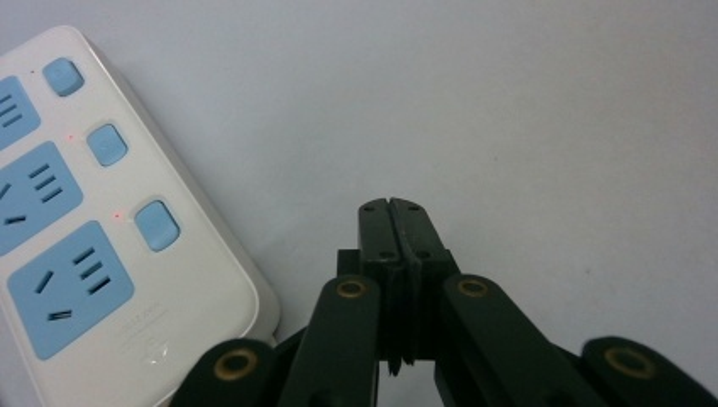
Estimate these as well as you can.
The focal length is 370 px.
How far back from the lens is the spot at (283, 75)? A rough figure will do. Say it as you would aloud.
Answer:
Eighteen centimetres.
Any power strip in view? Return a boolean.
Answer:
True
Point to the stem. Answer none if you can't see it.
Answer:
none
